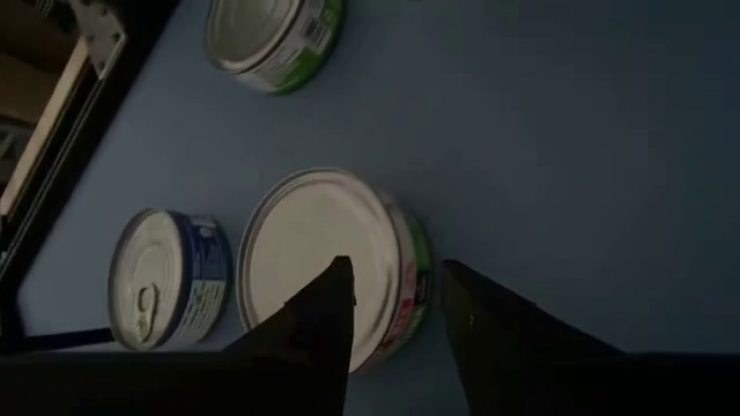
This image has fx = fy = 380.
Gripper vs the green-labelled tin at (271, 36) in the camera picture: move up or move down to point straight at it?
up
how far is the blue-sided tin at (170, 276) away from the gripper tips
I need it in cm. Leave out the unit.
15.7
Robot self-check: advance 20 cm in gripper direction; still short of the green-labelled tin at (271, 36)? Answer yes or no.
no
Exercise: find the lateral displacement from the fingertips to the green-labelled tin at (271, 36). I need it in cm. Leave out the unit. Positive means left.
6.1
